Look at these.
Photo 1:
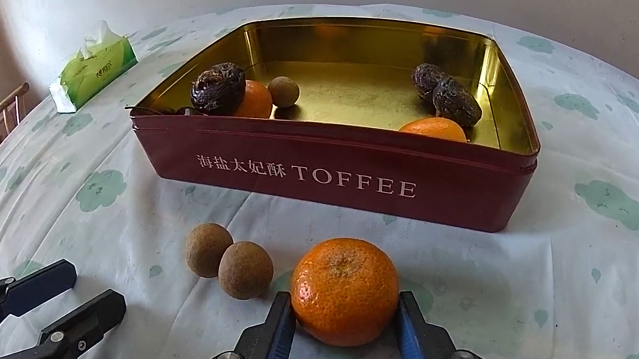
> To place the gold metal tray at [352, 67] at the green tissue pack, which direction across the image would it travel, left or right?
left
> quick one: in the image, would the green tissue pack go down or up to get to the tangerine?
down
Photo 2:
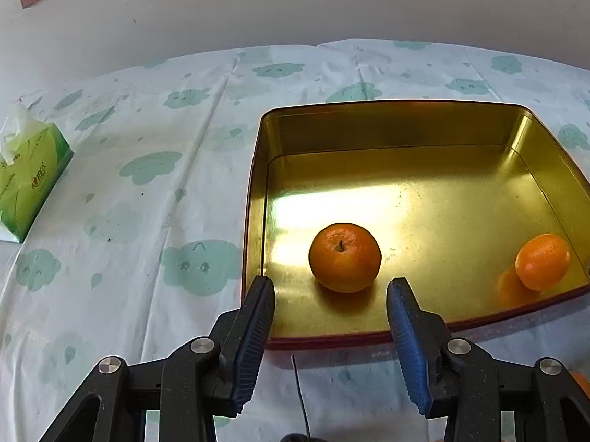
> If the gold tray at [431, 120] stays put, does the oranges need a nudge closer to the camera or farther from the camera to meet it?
farther
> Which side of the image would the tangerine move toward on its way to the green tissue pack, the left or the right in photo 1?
left
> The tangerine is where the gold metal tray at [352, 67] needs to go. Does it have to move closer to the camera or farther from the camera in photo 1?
closer
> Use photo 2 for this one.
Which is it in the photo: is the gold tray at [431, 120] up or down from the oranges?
up
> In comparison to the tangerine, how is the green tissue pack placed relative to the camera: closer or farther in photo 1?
farther
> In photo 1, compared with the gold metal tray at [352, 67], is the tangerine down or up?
down
